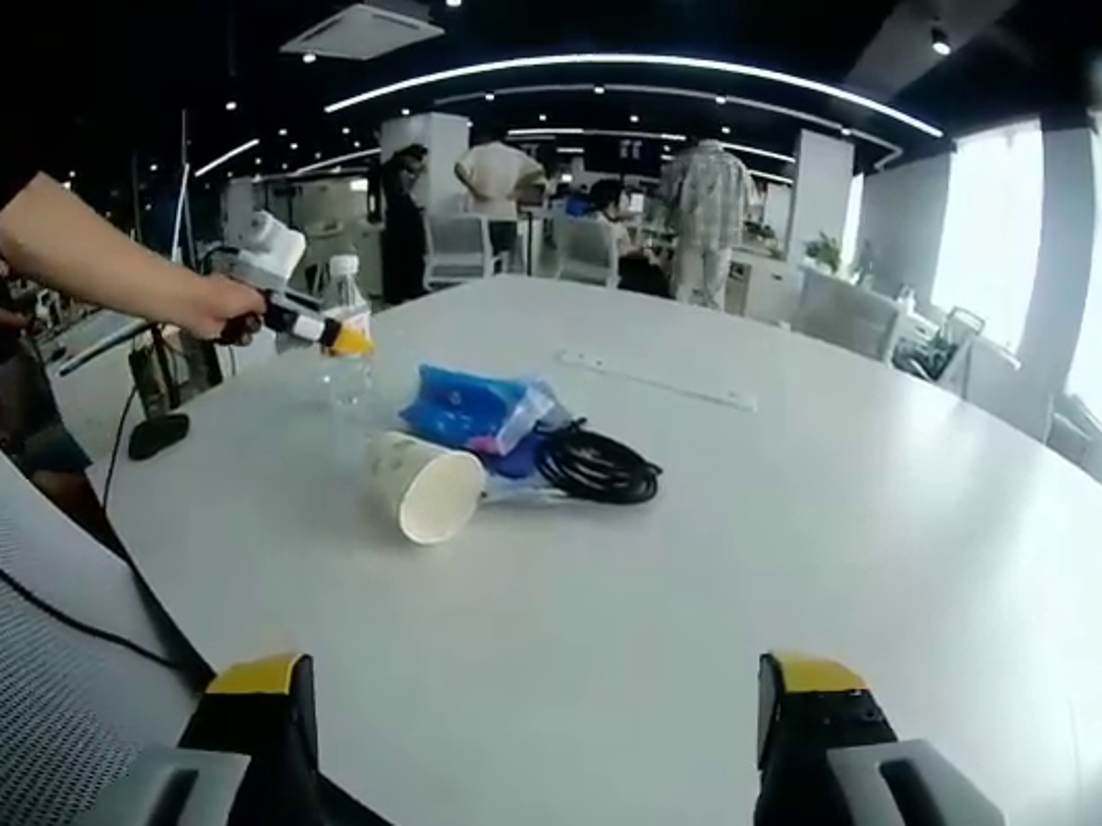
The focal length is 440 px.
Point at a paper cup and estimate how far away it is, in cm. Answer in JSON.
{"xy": [422, 486], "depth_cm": 29.9}
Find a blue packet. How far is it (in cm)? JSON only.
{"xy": [470, 409], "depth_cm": 42.9}
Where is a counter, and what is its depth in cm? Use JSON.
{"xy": [797, 584], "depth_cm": 29.0}
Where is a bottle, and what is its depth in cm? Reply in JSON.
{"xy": [351, 384], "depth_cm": 48.5}
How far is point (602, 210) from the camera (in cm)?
236.6
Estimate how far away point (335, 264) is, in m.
0.41
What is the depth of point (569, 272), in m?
2.63
